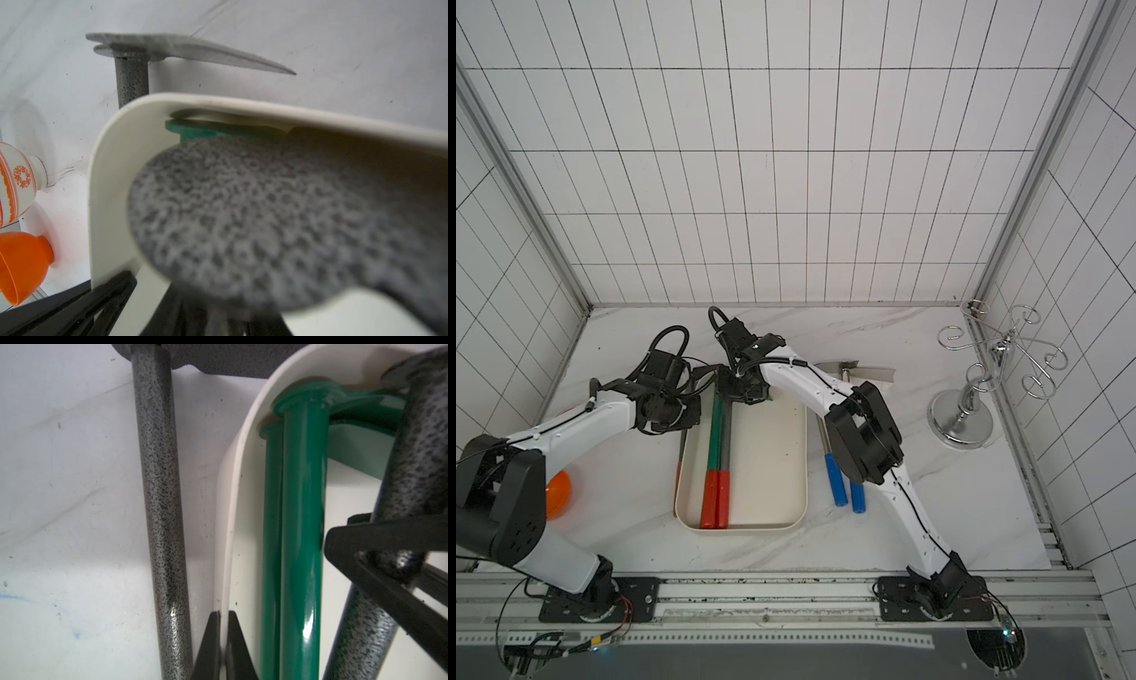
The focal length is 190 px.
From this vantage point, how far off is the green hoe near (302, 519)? About 3.9 inches.
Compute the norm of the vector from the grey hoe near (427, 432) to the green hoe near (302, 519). Roughly 2.1 inches in a straight line.
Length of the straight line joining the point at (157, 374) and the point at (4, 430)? approx 3.8 inches
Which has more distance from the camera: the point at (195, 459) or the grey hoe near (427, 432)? The point at (195, 459) is farther.
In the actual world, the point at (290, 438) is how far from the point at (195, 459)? It's about 2.6 inches.
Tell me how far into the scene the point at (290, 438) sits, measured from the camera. It's roughly 4.0 inches from the lens.
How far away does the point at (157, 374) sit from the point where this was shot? Roughly 4.0 inches from the viewpoint.
